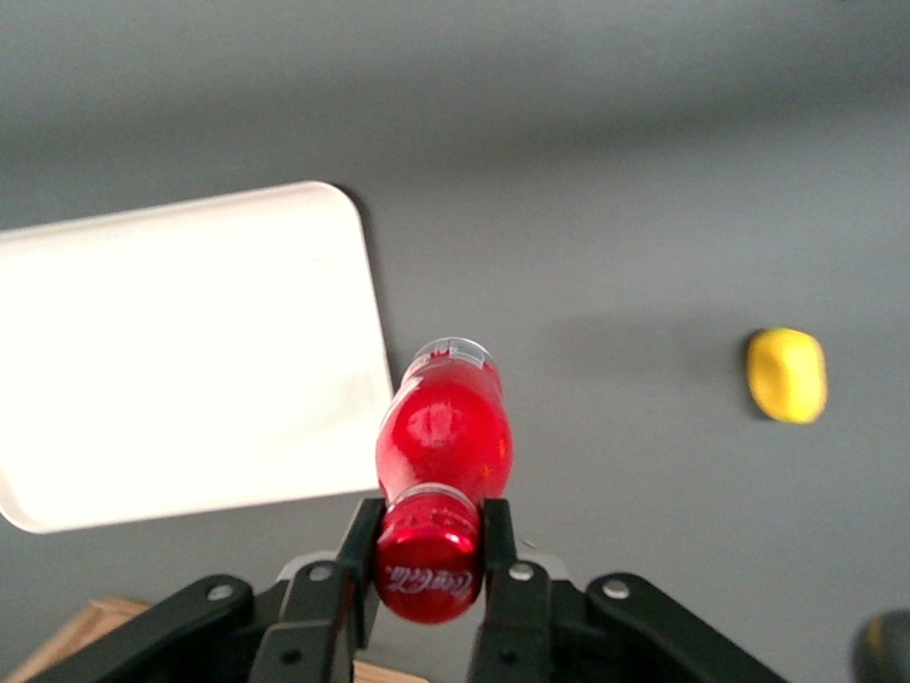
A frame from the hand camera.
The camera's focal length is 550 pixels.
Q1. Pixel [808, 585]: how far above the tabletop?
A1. 0.0 cm

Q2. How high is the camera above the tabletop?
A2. 45.4 cm

